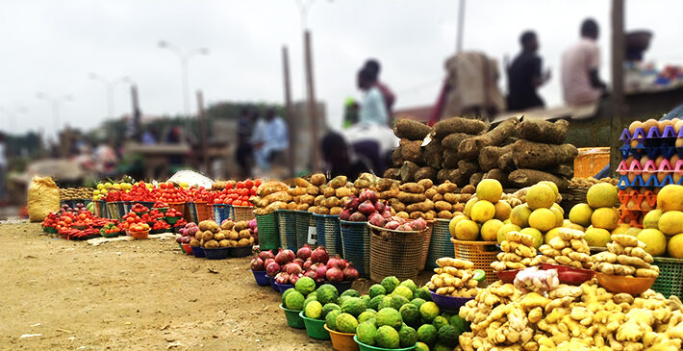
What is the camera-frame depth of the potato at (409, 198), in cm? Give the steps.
Opposite edges: (396, 196), (426, 199)
True size across the line of sight ≈ 34.3 cm
Apparent size = sqrt((426 - 396)^2 + (199 - 196)^2) = 30 px
Focal length ≈ 530 px
Distance from the camera = focal length * true size / apparent size = 530 * 34.3 / 30 = 606.0 cm
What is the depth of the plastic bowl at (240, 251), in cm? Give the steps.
Opposite edges: (229, 253), (252, 250)
True size across the line of sight ≈ 32.7 cm
Apparent size = sqrt((252 - 229)^2 + (253 - 250)^2) = 23 px
Distance from the camera = focal length * true size / apparent size = 530 * 32.7 / 23 = 753.5 cm
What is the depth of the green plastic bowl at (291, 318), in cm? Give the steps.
Opposite edges: (281, 304), (304, 328)
True size across the line of sight ≈ 28.2 cm
Apparent size = sqrt((304 - 281)^2 + (328 - 304)^2) = 33 px
Distance from the camera = focal length * true size / apparent size = 530 * 28.2 / 33 = 452.9 cm
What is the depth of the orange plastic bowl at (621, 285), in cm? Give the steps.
Opposite edges: (595, 276), (655, 281)
True size across the line of sight ≈ 36.4 cm
Apparent size = sqrt((655 - 595)^2 + (281 - 276)^2) = 60 px
Distance from the camera = focal length * true size / apparent size = 530 * 36.4 / 60 = 321.5 cm
